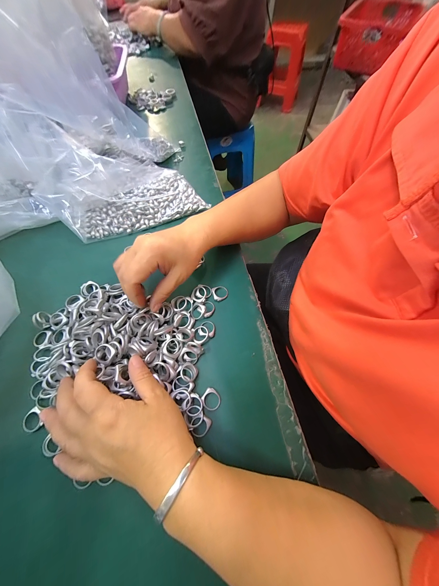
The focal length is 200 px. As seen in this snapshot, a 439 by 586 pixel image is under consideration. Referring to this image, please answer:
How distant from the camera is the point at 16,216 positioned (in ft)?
1.07

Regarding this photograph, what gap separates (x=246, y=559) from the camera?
0.426 ft

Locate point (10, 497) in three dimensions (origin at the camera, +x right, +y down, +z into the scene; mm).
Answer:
(-200, 196, 192)

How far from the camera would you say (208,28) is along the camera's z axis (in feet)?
1.73

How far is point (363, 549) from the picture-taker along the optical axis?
13.0cm

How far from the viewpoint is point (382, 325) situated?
0.16m

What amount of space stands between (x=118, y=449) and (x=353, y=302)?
24.2 centimetres

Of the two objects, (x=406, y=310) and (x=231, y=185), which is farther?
(x=231, y=185)

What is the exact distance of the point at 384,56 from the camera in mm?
812

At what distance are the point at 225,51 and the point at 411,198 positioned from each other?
0.82m

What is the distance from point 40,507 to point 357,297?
0.36 meters

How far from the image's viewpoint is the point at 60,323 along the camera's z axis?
0.883 ft

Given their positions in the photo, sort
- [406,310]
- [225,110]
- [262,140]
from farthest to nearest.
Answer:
[262,140] → [225,110] → [406,310]

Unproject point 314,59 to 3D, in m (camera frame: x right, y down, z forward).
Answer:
(0.830, -2.034, 1.742)

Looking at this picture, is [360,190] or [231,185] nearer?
[360,190]

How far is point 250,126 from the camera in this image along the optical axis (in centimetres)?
87.9

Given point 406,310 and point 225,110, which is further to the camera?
point 225,110

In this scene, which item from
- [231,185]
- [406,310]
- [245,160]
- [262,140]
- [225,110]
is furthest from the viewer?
[262,140]

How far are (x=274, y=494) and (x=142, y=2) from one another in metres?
1.16

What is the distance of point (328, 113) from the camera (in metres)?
1.65

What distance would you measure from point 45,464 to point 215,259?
302 millimetres

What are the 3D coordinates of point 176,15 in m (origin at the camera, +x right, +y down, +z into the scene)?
(-0.115, -0.753, 0.543)
